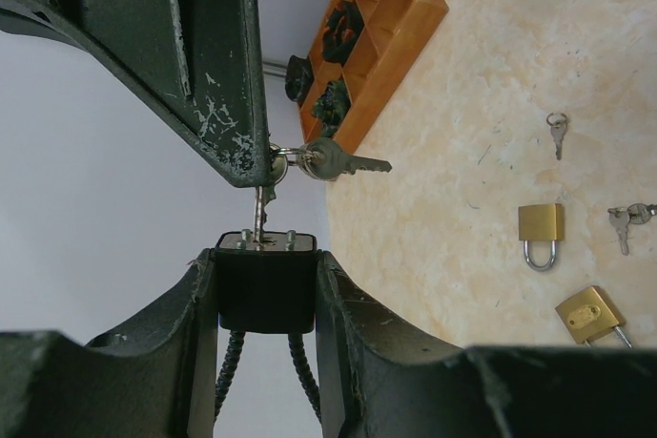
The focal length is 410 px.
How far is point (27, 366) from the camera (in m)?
0.032
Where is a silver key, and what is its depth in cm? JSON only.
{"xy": [556, 123], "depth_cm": 35.5}
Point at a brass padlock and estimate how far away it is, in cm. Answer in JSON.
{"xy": [542, 216], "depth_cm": 34.8}
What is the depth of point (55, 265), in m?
0.642
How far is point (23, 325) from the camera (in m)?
0.599
